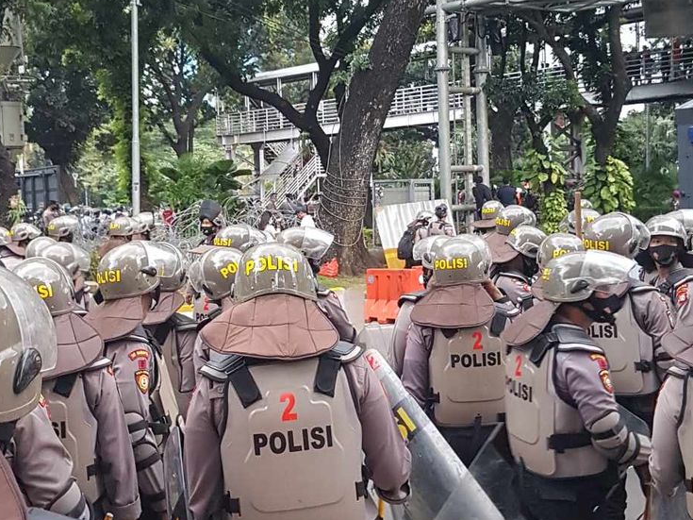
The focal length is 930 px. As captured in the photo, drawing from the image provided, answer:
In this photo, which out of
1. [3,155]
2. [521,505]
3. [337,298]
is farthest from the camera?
[3,155]

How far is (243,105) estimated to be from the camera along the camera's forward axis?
44.5 metres

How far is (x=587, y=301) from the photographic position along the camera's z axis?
454 centimetres

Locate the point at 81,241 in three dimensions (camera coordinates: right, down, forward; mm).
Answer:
(-5111, -363, 17779)

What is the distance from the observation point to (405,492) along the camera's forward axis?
367cm

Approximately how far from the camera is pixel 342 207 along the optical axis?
1720cm

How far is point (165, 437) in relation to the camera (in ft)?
15.3

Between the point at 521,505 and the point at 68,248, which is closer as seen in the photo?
the point at 521,505

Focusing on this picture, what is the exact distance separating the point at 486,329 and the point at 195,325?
169 centimetres

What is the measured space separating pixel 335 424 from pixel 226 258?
243cm

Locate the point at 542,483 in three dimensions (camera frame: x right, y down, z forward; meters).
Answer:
(0.93, 1.06, 4.52)

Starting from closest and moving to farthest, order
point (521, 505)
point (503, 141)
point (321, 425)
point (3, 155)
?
point (321, 425) → point (521, 505) → point (3, 155) → point (503, 141)

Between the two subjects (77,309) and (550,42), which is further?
(550,42)

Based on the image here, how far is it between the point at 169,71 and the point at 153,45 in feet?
35.6

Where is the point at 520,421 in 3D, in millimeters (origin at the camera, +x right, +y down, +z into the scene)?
(846, 783, 4623)

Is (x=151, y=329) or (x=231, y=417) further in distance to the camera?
(x=151, y=329)

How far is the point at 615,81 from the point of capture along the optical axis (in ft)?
72.7

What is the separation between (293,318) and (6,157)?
1716 cm

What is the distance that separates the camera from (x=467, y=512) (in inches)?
155

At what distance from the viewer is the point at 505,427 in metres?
4.97

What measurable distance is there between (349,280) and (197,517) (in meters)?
14.4

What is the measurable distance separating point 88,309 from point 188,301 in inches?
80.9

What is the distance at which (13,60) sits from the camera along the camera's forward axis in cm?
1989
